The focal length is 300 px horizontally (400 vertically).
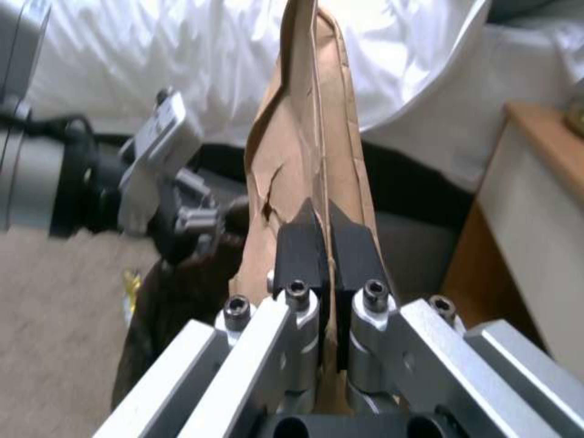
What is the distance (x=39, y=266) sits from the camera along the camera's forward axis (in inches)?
32.55

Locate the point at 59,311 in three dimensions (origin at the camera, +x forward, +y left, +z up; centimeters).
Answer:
(73.8, 58.3, -17.7)

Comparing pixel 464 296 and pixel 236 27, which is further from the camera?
pixel 464 296

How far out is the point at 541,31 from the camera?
529 mm

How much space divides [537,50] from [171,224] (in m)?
0.66

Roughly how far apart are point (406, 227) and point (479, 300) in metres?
0.23

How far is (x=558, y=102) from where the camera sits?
21.42 inches

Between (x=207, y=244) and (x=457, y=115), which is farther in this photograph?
(x=457, y=115)

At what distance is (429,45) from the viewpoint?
0.50 meters

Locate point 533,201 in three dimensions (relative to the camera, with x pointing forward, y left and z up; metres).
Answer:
(0.471, -0.390, 0.021)

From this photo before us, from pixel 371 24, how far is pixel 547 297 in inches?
17.27

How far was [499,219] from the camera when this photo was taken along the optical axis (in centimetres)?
56.2

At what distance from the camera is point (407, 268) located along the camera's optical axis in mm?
805

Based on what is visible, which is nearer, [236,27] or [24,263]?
[236,27]

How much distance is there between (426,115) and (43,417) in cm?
88.7

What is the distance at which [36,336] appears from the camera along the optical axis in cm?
69.2

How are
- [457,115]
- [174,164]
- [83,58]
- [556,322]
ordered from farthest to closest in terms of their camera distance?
1. [83,58]
2. [457,115]
3. [556,322]
4. [174,164]

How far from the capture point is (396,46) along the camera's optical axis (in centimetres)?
53.3

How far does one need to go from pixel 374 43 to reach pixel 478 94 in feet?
0.74

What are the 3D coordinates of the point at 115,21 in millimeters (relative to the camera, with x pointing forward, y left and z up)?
(667, 401, 335)

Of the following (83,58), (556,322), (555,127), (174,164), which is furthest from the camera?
(83,58)

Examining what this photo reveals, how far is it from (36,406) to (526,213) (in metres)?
0.95

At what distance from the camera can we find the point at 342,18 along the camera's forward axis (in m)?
0.56
